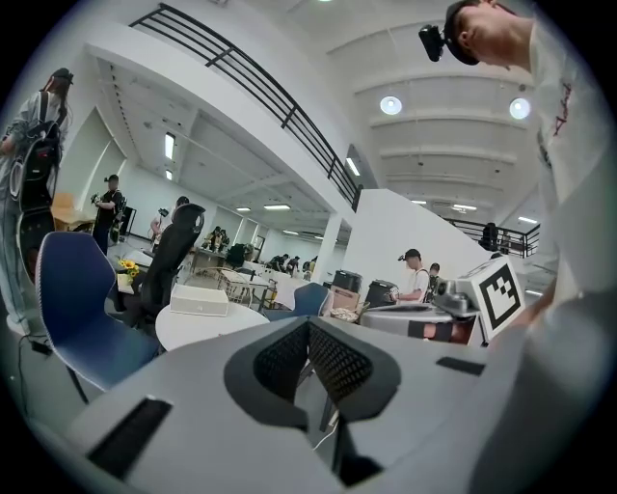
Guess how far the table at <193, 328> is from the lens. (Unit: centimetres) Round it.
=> Its depth is about 41 cm.
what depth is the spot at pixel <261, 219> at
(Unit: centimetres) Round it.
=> I'd estimate 553 cm.
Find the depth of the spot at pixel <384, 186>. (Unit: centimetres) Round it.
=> It's 611 cm away.
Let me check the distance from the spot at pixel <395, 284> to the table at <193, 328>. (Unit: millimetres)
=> Just about 3774 mm.
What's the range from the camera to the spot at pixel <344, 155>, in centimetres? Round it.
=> The spot at pixel <344, 155> sits about 375 cm away.
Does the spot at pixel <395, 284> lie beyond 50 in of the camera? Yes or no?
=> yes
